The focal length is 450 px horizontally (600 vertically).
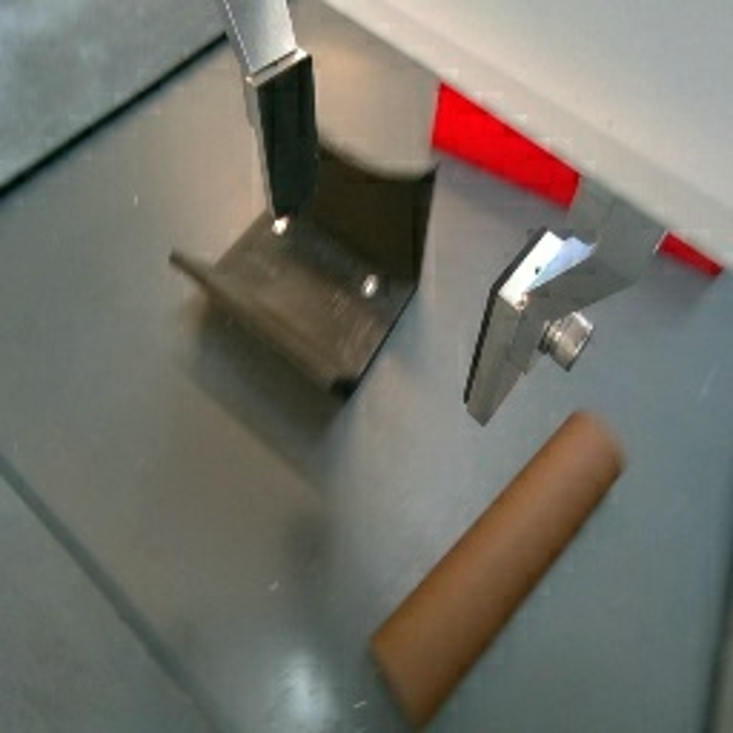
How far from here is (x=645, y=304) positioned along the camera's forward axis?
310 millimetres

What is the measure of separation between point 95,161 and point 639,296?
42.4 centimetres

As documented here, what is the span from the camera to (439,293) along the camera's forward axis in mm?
308

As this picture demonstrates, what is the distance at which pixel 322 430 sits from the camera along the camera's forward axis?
26.0 cm

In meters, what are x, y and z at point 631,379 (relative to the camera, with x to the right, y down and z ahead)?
(0.174, 0.006, 0.282)

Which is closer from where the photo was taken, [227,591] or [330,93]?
[227,591]

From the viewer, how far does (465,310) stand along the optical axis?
30.3cm

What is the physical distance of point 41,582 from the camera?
0.199 metres

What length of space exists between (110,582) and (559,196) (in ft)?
1.177

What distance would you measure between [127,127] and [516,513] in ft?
1.252

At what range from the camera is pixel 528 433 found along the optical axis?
0.263 metres

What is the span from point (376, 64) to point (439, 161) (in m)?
0.125

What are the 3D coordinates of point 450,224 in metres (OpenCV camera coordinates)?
(0.071, -0.081, 0.340)

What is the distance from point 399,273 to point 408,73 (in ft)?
0.690

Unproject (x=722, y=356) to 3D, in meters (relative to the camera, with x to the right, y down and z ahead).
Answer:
(0.241, -0.005, 0.292)

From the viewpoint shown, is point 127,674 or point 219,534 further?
point 219,534

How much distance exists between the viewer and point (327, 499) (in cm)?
24.1

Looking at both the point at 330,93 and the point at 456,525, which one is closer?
the point at 456,525

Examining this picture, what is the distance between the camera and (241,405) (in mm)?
265

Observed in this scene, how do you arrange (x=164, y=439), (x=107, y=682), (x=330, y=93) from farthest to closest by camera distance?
(x=330, y=93)
(x=164, y=439)
(x=107, y=682)

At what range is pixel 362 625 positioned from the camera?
0.214 meters

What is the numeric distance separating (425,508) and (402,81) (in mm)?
319

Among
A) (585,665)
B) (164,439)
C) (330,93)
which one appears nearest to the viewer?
(585,665)
